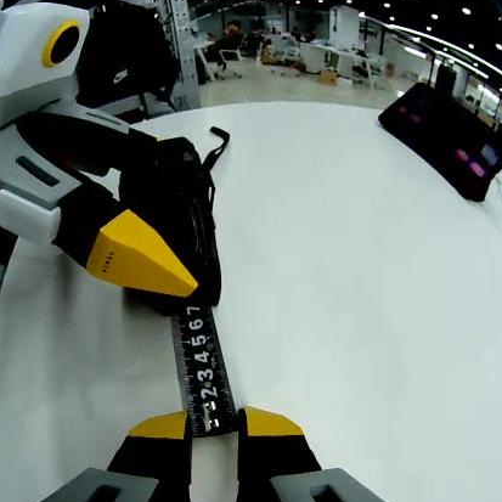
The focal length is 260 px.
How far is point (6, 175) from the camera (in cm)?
7.9
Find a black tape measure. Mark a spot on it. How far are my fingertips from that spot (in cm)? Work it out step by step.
Where the fingertips would meet: at (222, 401), depth: about 12.5 cm
Black tape measure: at (206, 389), depth: about 11.3 cm
Forward = object depth - fingertip depth = 11.3 - 12.5 = -1.2 cm
Right of the fingertips: about -0.8 cm
Down from the fingertips: about -1.3 cm
Distance = sqrt(forward^2 + right^2 + down^2) = sqrt((-1.2)^2 + (-0.8)^2 + (-1.3)^2) = 1.9 cm
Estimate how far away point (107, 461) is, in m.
0.117
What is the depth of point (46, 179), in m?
0.094
